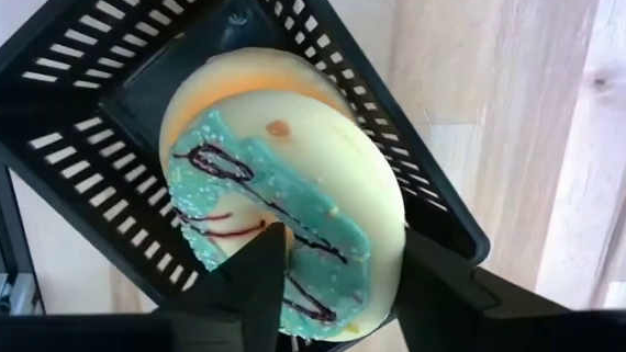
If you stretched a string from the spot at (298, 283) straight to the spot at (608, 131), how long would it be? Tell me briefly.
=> That's roughly 18.3 centimeters.
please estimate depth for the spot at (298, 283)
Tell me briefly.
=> Approximately 9.5 centimeters.
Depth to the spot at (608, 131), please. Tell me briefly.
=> The spot at (608, 131) sits about 18.1 centimeters away.
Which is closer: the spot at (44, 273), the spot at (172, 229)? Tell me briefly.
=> That's the spot at (172, 229).
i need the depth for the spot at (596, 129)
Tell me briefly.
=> 18.1 centimeters, roughly.
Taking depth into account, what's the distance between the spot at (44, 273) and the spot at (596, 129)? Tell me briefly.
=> Roughly 30.3 centimeters.
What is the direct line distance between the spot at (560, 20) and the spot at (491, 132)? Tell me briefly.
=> Somewhere around 5.7 centimeters.
